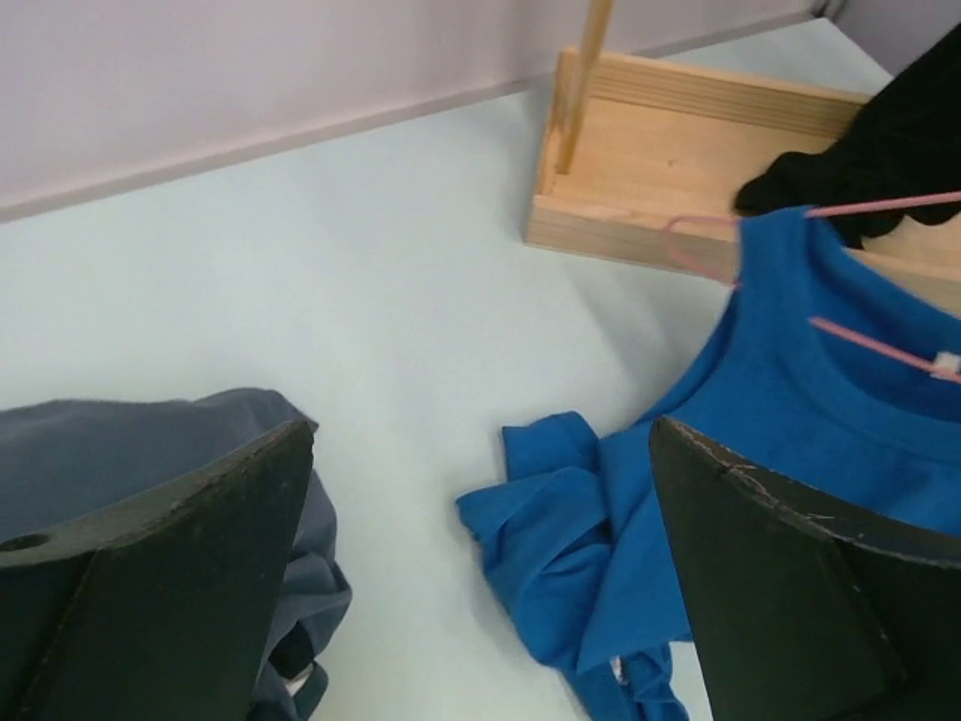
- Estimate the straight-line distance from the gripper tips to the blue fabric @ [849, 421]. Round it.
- 0.33 m
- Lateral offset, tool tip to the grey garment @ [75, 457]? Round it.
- left: 0.25 m
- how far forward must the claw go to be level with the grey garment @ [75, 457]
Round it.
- 0.10 m
